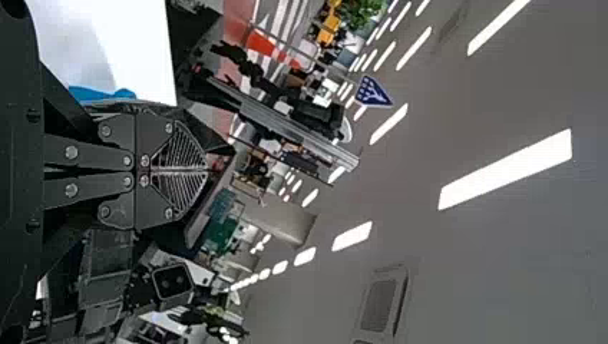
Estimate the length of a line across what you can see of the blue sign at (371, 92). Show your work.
Actual span ≈ 42.2 cm
Edges: (358, 87), (390, 100)
Span in the image = √((390 - 358)² + (100 - 87)²) = 35 px
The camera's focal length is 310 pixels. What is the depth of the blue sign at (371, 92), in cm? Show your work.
Depth = focal length · actual span / span in the image = 310 · 42.2 / 35 = 373.8 cm
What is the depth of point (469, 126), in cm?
331.6
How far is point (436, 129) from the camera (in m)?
4.021
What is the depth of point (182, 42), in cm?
173.7
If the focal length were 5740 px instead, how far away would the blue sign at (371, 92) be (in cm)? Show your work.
Depth = focal length · actual span / span in the image = 5740 · 42.2 / 35 = 6920.8 cm
